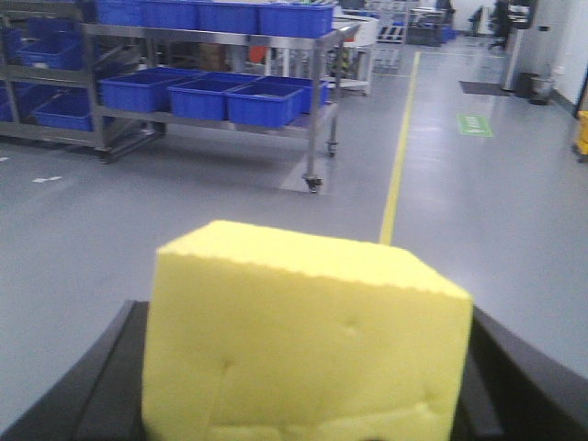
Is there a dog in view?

No.

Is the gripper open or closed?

Can't tell; the yellow object blocks the view.

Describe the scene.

A large, pale yellow object fills the lower middle of the view, with dark shapes on either side of it. Behind it is a wide grey floor with a yellow line running into the distance. Metal racks on wheels holding blue bins stand toward the back left.

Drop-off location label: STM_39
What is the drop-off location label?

STM_39

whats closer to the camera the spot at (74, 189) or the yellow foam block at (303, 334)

yellow foam block at (303, 334)

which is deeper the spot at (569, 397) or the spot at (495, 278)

spot at (495, 278)

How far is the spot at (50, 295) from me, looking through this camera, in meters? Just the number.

1.8

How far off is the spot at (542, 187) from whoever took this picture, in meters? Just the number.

2.9

